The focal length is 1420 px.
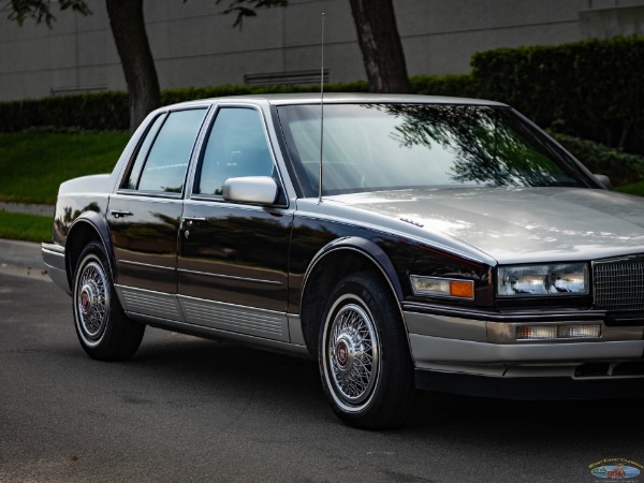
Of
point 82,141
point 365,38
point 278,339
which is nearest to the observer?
point 278,339

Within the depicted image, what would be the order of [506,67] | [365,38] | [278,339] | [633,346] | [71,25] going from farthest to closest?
[71,25] → [506,67] → [365,38] → [278,339] → [633,346]

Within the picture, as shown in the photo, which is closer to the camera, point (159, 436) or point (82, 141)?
point (159, 436)

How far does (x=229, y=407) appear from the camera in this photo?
761 cm

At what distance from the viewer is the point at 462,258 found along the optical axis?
245 inches

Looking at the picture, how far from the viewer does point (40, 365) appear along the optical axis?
29.9ft

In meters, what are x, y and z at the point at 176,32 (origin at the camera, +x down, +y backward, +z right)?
(-4.76, -32.41, -3.31)

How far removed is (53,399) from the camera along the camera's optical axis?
7.85 m

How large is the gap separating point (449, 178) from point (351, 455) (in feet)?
6.18

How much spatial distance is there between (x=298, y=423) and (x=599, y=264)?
5.98ft

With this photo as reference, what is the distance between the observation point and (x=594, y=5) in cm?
2261

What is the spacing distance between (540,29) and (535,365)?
18.2 meters

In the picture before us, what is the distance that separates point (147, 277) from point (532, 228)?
3.02 meters

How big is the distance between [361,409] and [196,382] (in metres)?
1.98

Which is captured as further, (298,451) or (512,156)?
(512,156)

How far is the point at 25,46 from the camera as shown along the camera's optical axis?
3825 centimetres

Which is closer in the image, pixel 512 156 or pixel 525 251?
pixel 525 251

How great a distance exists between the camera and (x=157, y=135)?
30.3 feet

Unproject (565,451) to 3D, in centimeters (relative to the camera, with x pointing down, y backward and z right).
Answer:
(93, -633, 108)

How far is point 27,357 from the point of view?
371 inches

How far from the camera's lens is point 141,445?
21.6 ft

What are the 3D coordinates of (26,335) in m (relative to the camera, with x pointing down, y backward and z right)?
(0.70, -10.56, -2.20)

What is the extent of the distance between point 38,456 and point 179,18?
26.6 metres
